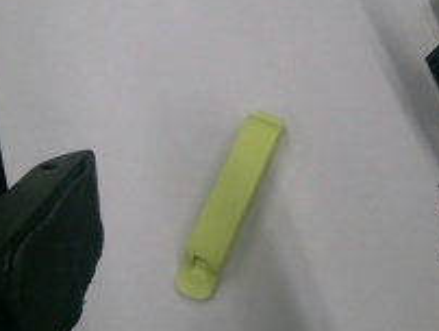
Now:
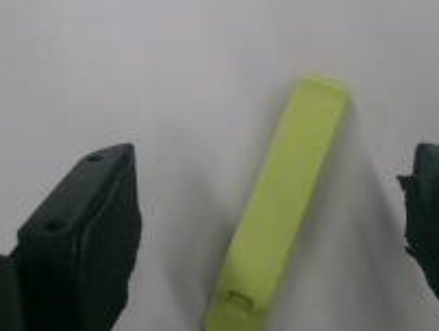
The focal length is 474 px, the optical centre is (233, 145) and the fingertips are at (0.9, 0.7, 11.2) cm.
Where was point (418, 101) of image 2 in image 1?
[334, 135]
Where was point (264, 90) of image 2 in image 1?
[225, 122]
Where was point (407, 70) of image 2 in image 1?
[327, 113]
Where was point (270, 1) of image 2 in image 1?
[233, 58]
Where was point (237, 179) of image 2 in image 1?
[202, 184]
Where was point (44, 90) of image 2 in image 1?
[71, 114]
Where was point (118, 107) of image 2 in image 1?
[120, 130]
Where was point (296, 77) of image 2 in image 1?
[248, 113]
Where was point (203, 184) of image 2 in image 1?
[175, 188]
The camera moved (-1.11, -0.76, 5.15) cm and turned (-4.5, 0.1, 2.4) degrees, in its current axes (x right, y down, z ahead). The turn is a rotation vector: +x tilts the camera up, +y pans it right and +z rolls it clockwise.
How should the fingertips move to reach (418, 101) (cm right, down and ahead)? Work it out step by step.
Same point in image 1: (334, 135)
Lens distortion: small
Corrected for the turn = (334, 135) rotated by (4.5, -0.1, -2.4) degrees = (332, 93)
Parallax in x = 332 - 418 = -86 px
Pixels from centre = 332 - 233 = 99 px
Depth = (focal length * move right - pixels from centre * move ahead) / parallax = (474 * (-1.11) - 99 * 5.15) / (-86) = (-526.14 - 509.85) / (-86) = -1035.99 / (-86) = 12.0 cm
Right of the camera = (x - centre x) * depth / focal length = (418 - 233) * 12.0 / 474 = 4.7 cm
Down from the camera = (y - centre y) * depth / focal length = (101 - 145) * 12.0 / 474 = -1.1 cm
Offset = (right, down, depth) - fingertips = (4.7, -1.1, 12.0) - (0.9, 0.7, 11.2) = (3.8, -1.8, 0.8) cm
If I closed now, would that point be between the fingertips? maybe
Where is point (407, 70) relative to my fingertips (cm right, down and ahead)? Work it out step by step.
Same point in image 1: (327, 113)
Lens distortion: small
Corrected for the turn = (327, 113) rotated by (4.5, -0.1, -2.4) degrees = (325, 71)
Parallax in x = 325 - 407 = -82 px
Pixels from centre = 325 - 233 = 92 px
Depth = (focal length * move right - pixels from centre * move ahead) / parallax = (474 * (-1.11) - 92 * 5.15) / (-82) = (-526.14 - 473.8) / (-82) = -999.94 / (-82) = 12.2 cm
Right of the camera = (x - centre x) * depth / focal length = (407 - 233) * 12.2 / 474 = 4.5 cm
Down from the camera = (y - centre y) * depth / focal length = (70 - 145) * 12.2 / 474 = -1.9 cm
Offset = (right, down, depth) - fingertips = (4.5, -1.9, 12.2) - (0.9, 0.7, 11.2) = (3.6, -2.6, 1.0) cm
If I closed now, would that point be between the fingertips? no
